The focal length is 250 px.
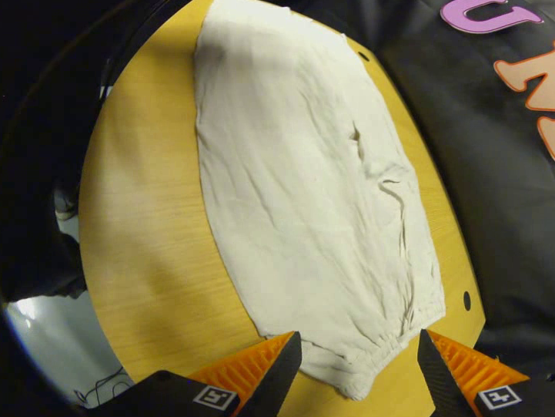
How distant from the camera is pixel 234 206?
0.683 feet

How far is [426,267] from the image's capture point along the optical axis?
0.332 metres

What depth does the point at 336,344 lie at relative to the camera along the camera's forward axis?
187 mm

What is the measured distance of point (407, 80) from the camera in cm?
63.2

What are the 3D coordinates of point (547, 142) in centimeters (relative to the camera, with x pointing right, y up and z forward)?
(61.3, 22.0, 30.0)

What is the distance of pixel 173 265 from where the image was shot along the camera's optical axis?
0.163 m

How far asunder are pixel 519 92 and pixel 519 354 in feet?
2.966

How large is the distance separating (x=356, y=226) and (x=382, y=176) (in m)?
0.144

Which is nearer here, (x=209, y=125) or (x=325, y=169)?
(x=209, y=125)

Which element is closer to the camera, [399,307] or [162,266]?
[162,266]

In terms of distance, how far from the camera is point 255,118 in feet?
0.832

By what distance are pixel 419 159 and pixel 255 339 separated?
60.1 cm

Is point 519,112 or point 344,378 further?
point 519,112

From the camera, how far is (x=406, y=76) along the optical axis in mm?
632

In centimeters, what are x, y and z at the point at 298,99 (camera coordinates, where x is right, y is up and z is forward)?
(1.7, 16.7, 30.6)

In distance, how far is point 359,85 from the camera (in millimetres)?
482

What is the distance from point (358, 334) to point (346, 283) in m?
0.061

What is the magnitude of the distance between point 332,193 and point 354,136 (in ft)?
0.385

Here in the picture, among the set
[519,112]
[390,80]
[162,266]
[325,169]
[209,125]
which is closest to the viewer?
[162,266]

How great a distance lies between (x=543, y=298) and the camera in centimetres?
31.1

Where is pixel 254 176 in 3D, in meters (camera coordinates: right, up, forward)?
(-0.023, 0.034, 0.229)

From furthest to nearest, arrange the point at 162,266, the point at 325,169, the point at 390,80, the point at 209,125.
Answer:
1. the point at 390,80
2. the point at 325,169
3. the point at 209,125
4. the point at 162,266

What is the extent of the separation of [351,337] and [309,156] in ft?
0.731
